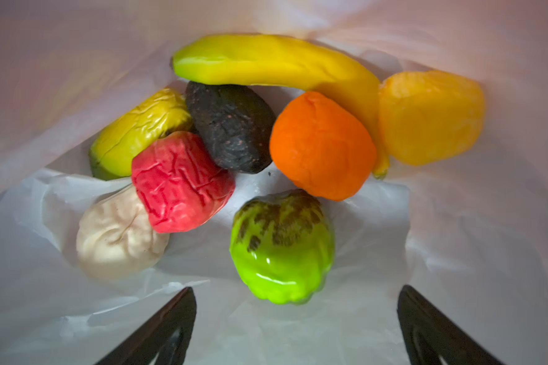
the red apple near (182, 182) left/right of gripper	left
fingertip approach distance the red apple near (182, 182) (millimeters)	82
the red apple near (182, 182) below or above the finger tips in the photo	above
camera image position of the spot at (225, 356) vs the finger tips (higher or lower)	lower
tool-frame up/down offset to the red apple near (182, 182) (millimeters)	up by 14
